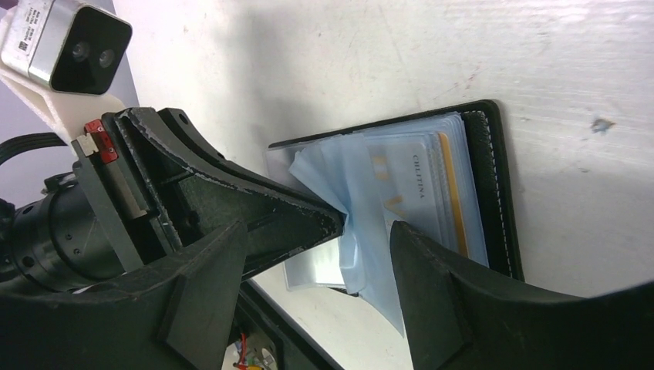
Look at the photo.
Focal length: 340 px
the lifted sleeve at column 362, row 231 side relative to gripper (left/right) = right
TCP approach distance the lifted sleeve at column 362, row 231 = 1.1 centimeters
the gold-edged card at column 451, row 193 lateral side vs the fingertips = right
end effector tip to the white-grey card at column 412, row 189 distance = 4.4 centimeters
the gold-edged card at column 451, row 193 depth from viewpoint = 12.6 centimeters
